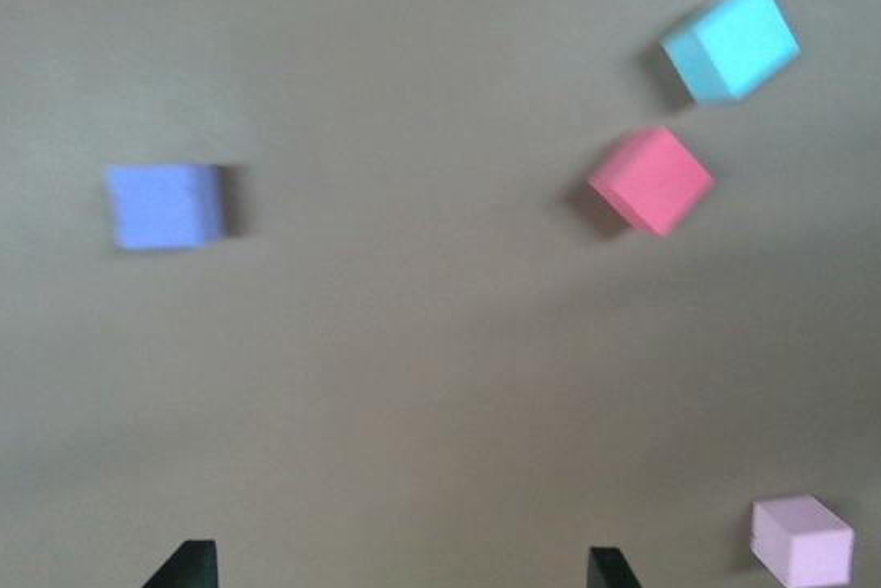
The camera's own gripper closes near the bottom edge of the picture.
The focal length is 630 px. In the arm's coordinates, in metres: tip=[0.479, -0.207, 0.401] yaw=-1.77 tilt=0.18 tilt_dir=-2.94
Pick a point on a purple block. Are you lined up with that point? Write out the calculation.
Purple block: pixel (166, 203)
Going straight down, the gripper lands at: (397, 294)
Error right in the image ≈ -0.168 m
Error up in the image ≈ 0.085 m
Image right, in the arm's axes = (cos(yaw), sin(yaw)) = (cos(-1.77), sin(-1.77)) = (-0.198, -0.980)
Image up, in the arm's axes = (-sin(yaw), cos(yaw)) = (0.980, -0.198)
Move = error right × image right + error up × image up = -0.168 × (-0.198, -0.980) + 0.085 × (0.980, -0.198) = (0.117, 0.148) m
Target = tip + move = (0.479, -0.207) + (0.117, 0.148) = (0.596, -0.059) m
Length of the move = √(0.117² + 0.148²) = 0.189 m
Lined up (within 0.02 m)? 0.189 ≥ 0.02, so no
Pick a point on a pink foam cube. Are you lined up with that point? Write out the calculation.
Pink foam cube: pixel (653, 179)
Going straight down, the gripper lands at: (397, 294)
Error right in the image ≈ 0.202 m
Error up in the image ≈ 0.096 m
Image right, in the arm's axes = (cos(yaw), sin(yaw)) = (cos(-1.77), sin(-1.77)) = (-0.198, -0.980)
Image up, in the arm's axes = (-sin(yaw), cos(yaw)) = (0.980, -0.198)
Move = error right × image right + error up × image up = 0.202 × (-0.198, -0.980) + 0.096 × (0.980, -0.198) = (0.054, -0.217) m
Target = tip + move = (0.479, -0.207) + (0.054, -0.217) = (0.533, -0.424) m
Length of the move = √(0.054² + (-0.217)²) = 0.224 m
Lined up (within 0.02 m)? 0.224 ≥ 0.02, so no
